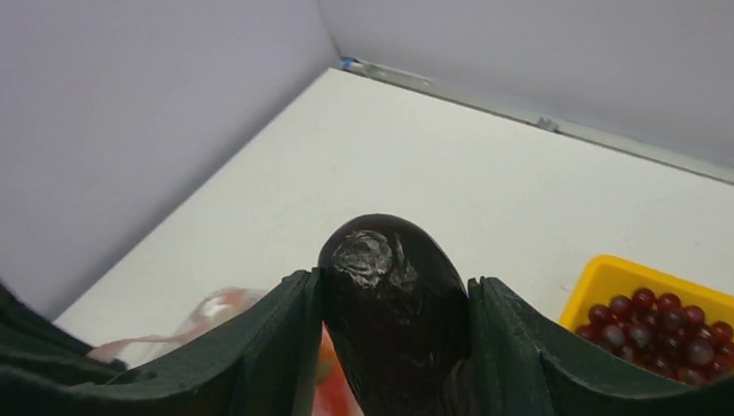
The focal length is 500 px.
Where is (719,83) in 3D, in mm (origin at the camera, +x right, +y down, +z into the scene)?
(360, -128, 480)

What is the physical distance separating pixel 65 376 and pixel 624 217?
532 mm

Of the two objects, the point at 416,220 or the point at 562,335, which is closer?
the point at 562,335

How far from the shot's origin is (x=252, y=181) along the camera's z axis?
0.784m

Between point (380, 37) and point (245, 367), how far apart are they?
2.658 feet

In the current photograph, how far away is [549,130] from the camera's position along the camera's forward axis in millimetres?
669

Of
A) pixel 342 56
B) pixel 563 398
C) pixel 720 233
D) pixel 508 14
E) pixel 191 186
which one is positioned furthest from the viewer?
pixel 342 56

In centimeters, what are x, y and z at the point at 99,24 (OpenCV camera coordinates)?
(-33.5, -23.0, 65.5)

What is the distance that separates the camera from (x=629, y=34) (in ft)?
1.683

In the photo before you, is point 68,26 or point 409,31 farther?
point 409,31

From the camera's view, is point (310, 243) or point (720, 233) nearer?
point (720, 233)

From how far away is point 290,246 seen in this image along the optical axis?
0.672 metres

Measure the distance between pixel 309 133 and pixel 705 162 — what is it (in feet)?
1.843

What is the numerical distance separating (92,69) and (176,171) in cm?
19.1

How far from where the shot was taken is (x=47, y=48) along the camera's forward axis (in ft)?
2.051

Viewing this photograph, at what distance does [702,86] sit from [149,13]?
68.3cm

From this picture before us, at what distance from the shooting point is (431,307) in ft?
0.431

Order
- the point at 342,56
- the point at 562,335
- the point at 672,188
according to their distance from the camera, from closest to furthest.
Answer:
the point at 562,335 < the point at 672,188 < the point at 342,56

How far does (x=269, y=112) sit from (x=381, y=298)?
2.632ft

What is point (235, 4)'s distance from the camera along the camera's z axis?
772 mm

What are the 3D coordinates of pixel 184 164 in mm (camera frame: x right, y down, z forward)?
(-285, -68, 811)

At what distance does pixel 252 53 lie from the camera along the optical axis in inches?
32.44

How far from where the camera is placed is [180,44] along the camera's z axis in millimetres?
736
